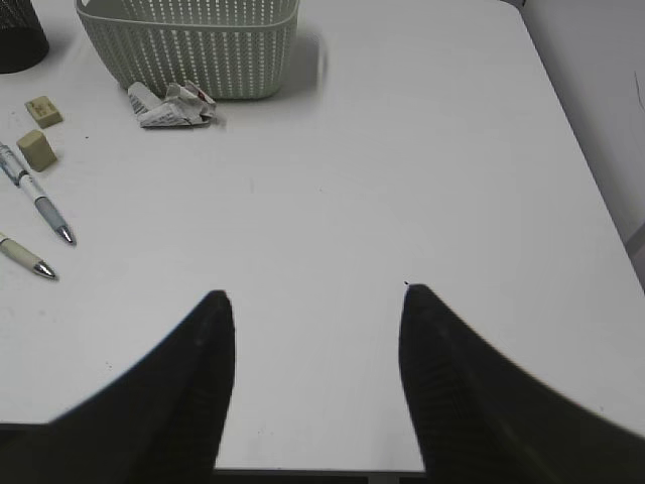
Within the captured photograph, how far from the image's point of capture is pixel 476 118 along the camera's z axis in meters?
0.521

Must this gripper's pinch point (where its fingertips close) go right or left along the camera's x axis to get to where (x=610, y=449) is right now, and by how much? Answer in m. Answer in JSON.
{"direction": "right", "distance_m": 0.036}

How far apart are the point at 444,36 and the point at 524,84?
0.120m

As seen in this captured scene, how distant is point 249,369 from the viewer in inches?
13.48

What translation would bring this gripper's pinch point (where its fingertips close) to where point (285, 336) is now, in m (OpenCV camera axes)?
(-0.027, 0.056, 0.237)

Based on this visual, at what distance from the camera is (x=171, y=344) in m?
0.091

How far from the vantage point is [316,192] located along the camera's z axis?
44.7 centimetres

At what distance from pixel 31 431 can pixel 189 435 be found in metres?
0.302

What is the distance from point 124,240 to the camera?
40.6 centimetres

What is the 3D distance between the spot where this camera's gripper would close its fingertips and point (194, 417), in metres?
0.042

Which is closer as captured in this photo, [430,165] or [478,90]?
[430,165]

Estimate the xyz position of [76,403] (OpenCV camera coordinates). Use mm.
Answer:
(-162, 118, 325)

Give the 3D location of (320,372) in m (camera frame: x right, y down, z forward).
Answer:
(-0.003, 0.103, 0.343)

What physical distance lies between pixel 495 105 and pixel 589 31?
0.148 metres

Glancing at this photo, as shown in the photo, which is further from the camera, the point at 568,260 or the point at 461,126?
the point at 461,126

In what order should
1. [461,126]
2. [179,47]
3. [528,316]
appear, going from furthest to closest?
[461,126], [179,47], [528,316]

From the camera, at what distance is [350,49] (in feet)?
1.942

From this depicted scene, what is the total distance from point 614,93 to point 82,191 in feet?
1.719

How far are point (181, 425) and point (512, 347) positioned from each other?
32.9 centimetres

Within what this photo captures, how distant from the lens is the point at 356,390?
0.336 meters

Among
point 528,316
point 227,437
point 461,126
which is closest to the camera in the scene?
point 227,437

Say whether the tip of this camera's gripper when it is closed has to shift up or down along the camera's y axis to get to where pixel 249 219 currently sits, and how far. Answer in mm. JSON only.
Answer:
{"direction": "up", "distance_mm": 29}

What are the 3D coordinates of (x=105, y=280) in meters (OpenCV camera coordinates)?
(-0.168, 0.044, 0.382)

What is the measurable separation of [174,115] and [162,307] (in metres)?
0.202

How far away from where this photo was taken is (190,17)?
1.933 ft

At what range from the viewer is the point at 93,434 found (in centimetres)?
6.5
